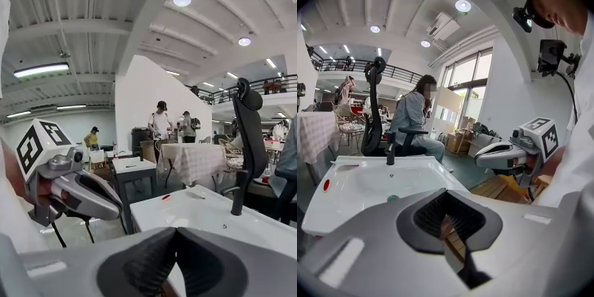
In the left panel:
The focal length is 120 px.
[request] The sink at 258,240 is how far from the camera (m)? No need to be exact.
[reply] I'd estimate 0.21 metres.
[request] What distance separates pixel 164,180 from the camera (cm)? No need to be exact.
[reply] Around 211 centimetres.
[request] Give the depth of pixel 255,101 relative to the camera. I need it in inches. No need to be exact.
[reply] Roughly 25 inches.
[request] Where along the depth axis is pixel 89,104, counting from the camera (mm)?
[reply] Roughly 5688 millimetres.
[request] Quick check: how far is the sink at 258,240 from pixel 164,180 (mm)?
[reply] Roughly 1919 millimetres in a straight line.
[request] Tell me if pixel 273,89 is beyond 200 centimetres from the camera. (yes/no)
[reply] Yes.
